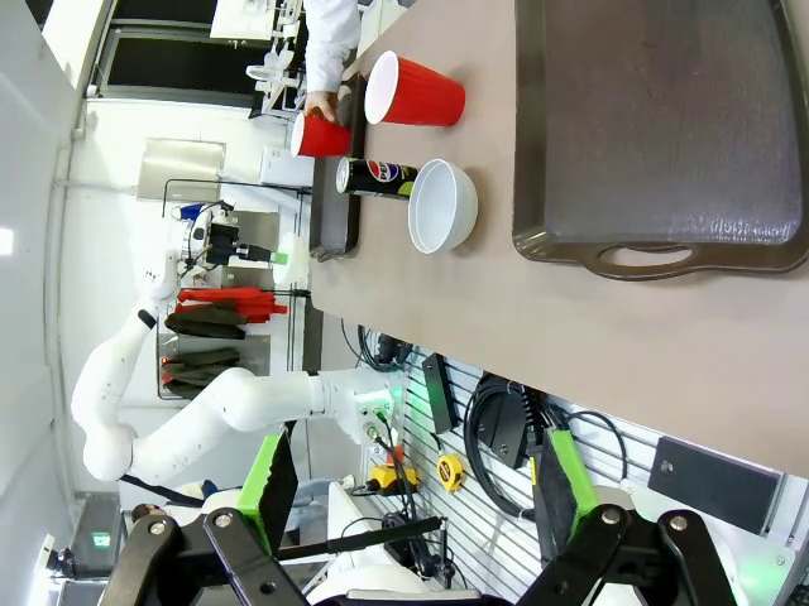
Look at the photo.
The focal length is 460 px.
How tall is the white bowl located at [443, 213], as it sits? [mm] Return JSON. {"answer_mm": 50}
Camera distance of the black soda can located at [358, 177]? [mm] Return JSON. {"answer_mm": 607}
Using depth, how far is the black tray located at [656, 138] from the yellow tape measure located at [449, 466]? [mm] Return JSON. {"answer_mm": 664}
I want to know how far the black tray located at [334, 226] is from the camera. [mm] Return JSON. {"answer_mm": 948}
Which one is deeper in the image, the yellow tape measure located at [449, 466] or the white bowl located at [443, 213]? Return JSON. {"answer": "yellow tape measure"}
